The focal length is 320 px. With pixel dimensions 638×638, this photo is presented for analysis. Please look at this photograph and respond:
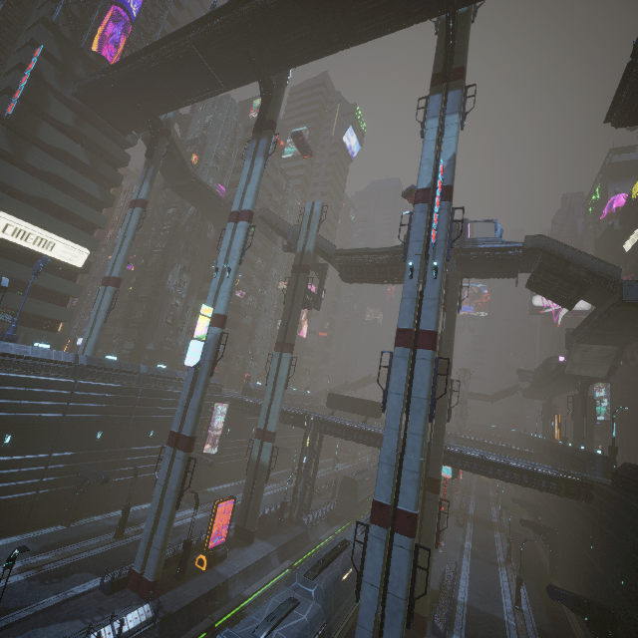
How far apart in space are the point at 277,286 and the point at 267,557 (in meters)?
53.4

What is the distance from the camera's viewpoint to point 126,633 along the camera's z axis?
17.5 m

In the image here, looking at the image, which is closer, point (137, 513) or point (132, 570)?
point (132, 570)

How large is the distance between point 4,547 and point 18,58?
4436 centimetres

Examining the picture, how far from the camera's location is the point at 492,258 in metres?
28.8

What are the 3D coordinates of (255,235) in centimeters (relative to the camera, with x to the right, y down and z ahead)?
(-1223, -1609, 6166)

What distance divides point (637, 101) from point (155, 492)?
4656cm

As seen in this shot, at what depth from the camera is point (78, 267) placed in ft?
120

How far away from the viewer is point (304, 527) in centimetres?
3544

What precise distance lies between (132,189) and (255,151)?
44.7 m

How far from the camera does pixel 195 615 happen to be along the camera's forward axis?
20.9 m

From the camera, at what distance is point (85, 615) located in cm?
1845

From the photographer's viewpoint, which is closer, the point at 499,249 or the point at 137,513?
the point at 499,249

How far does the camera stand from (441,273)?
58.9ft

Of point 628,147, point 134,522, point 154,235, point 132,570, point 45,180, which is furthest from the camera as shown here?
point 628,147

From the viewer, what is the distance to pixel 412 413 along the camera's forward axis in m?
16.5

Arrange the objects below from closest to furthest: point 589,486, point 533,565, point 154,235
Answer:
point 589,486 < point 533,565 < point 154,235

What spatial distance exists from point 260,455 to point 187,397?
11780 mm

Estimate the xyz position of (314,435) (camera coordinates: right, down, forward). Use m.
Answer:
(-0.56, 14.61, 40.12)

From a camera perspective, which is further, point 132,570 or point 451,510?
point 451,510

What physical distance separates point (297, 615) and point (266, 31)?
41.1m

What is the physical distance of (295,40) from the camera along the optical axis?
82.8ft

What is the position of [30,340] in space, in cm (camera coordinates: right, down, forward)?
(-3034, 225, 3353)
